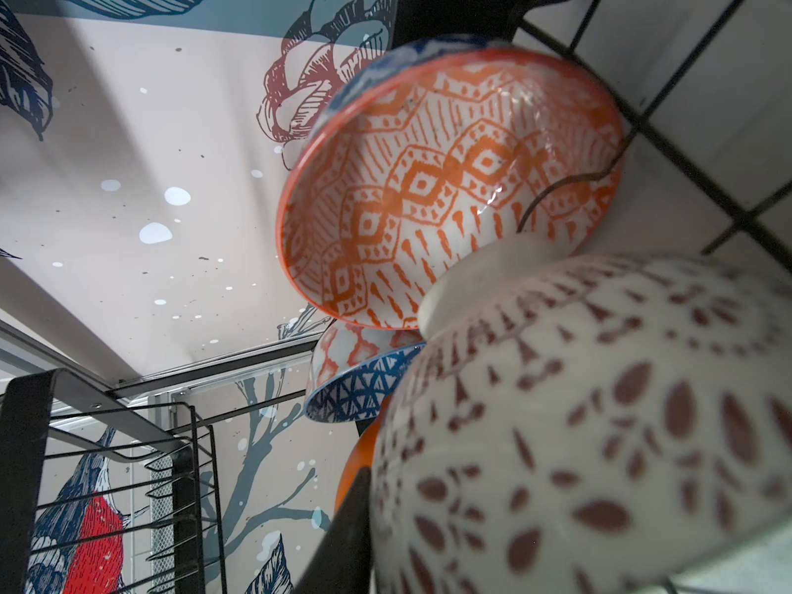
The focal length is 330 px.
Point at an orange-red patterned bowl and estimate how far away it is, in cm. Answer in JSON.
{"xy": [447, 137], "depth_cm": 14.1}
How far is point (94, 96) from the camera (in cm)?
25.4
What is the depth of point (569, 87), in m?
0.09
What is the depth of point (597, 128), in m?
0.10
